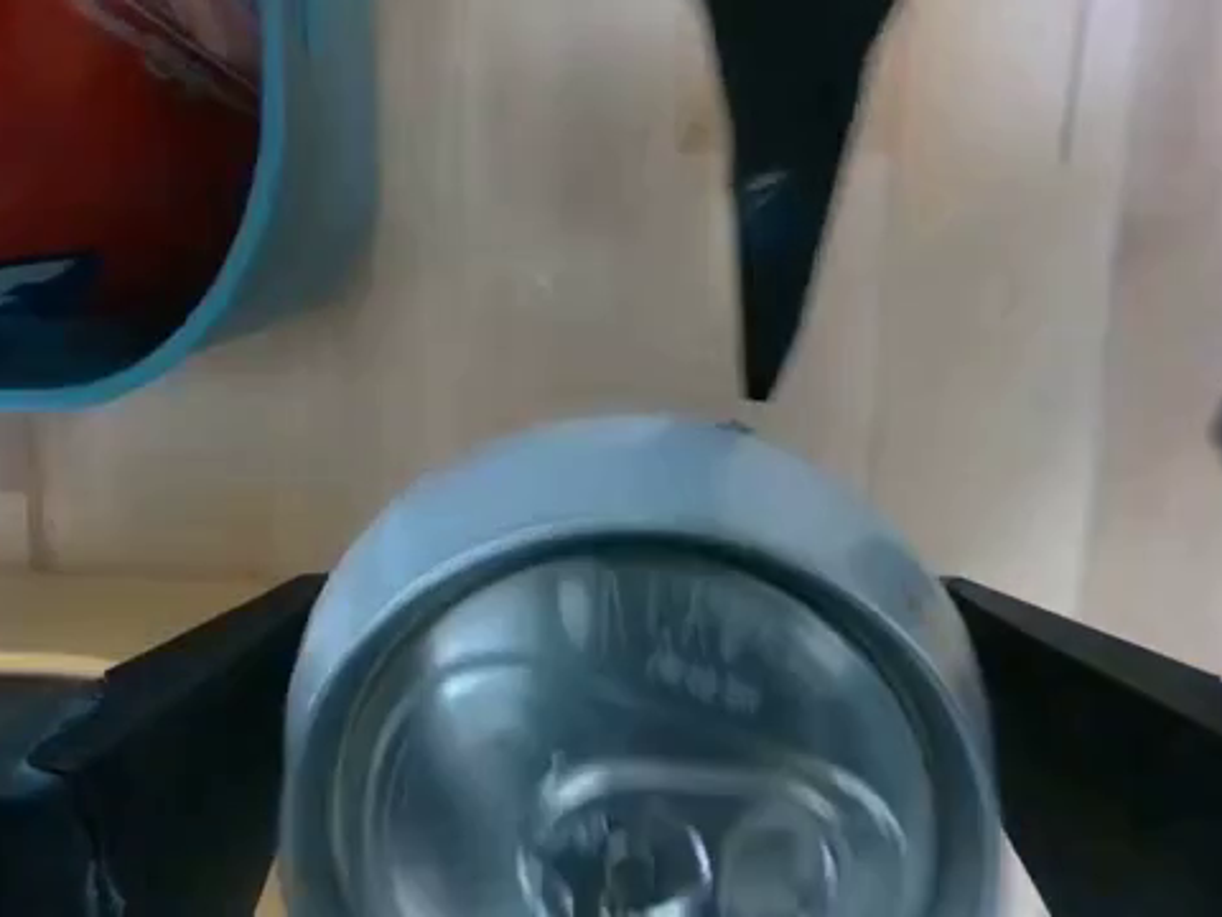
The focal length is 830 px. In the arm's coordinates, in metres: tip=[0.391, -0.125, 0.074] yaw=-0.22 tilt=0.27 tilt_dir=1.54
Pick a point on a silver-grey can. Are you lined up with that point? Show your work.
Silver-grey can: pixel (635, 699)
Going straight down, the gripper lands at: (636, 610)
Error right in the image ≈ -0.001 m
Error up in the image ≈ 0.001 m
Image right, in the arm's axes = (cos(yaw), sin(yaw)) = (cos(-0.22), sin(-0.22)) = (0.976, -0.218)
Image up, in the arm's axes = (-sin(yaw), cos(yaw)) = (0.218, 0.976)
Move = error right × image right + error up × image up = -0.001 × (0.976, -0.218) + 0.001 × (0.218, 0.976) = (-0.001, 0.001) m
Goal = tip + move = (0.391, -0.125) + (-0.001, 0.001) = (0.390, -0.124) m
Length of the move = √((-0.001)² + 0.001²) = 0.001 m
Lined up (within 0.02 m)? 0.001 < 0.02, so yes
